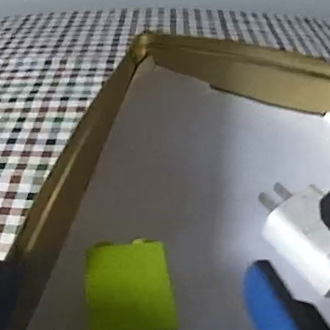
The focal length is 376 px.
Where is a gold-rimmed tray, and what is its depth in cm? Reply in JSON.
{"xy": [77, 172], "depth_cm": 17.6}
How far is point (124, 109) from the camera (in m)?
0.23
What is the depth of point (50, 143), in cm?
24.2
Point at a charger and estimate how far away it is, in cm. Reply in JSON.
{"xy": [308, 246], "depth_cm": 15.2}
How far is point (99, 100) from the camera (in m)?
0.19
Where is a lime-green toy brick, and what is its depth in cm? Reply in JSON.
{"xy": [130, 306], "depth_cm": 12.4}
